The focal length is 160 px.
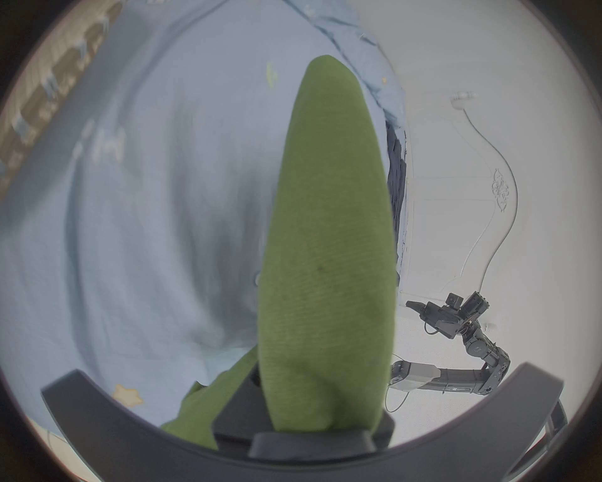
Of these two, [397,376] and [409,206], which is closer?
[397,376]

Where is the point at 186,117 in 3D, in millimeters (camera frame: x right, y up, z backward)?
(-110, 118, -111)

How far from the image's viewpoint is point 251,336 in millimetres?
186

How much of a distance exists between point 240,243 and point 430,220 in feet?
3.164

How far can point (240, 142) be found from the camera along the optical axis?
0.157 m

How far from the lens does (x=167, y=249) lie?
0.391 ft

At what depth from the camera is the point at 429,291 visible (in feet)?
2.324

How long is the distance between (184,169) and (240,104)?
104 millimetres

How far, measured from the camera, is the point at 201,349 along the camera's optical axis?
14.0cm

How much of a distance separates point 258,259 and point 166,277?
0.100m

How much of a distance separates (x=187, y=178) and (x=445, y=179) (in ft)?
3.601

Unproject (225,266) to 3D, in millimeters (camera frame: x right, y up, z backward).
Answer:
(-79, -26, -161)

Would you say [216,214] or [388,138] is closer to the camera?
[216,214]

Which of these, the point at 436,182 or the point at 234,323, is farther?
the point at 436,182

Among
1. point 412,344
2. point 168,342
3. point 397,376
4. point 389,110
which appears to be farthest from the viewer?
point 412,344

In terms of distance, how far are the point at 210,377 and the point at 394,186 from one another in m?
0.748

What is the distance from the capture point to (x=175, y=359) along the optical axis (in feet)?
0.388

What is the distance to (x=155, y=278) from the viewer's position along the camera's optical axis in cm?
11.1

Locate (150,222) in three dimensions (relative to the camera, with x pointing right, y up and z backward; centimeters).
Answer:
(-12.7, 1.6, -10.7)

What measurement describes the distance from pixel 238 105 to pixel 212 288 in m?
0.205

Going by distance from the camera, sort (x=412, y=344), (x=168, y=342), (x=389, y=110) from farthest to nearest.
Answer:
(x=412, y=344) > (x=389, y=110) > (x=168, y=342)

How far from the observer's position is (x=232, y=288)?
0.551ft

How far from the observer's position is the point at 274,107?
18.0cm
